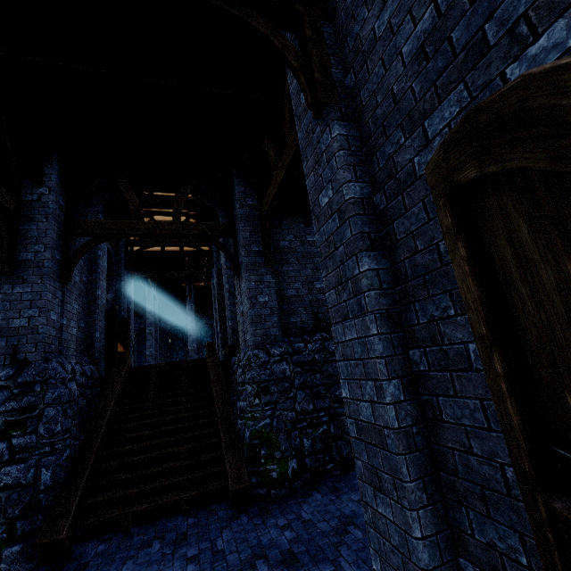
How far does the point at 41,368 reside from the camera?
5871 mm

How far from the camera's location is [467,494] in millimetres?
2027

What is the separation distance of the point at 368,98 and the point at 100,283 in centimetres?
1067

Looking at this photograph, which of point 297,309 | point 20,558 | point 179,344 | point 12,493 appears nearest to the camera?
point 20,558

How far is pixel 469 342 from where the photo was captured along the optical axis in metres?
1.95

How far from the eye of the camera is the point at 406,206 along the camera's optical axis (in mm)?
2447

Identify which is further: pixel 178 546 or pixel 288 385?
pixel 288 385

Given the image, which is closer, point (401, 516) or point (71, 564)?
point (401, 516)

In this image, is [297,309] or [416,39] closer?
[416,39]

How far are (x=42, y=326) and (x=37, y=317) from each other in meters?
0.25

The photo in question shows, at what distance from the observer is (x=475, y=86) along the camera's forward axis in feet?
6.00

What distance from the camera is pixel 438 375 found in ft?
7.26

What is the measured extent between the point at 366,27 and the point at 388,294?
267cm

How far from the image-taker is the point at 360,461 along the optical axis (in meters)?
2.76

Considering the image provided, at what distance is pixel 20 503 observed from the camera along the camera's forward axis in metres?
4.90

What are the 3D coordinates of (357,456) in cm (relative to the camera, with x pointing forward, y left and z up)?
(281, -71, -168)

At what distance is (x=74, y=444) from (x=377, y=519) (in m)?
6.60

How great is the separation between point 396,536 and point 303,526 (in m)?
3.25

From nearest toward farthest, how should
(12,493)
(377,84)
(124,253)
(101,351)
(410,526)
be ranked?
(410,526) → (377,84) → (12,493) → (101,351) → (124,253)

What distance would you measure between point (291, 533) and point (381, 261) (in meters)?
4.77

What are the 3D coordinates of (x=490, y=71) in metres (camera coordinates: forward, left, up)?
(1.74, -1.25, 1.30)

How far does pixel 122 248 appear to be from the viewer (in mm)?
14359

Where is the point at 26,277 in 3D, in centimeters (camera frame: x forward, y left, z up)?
(624, 567, 19)
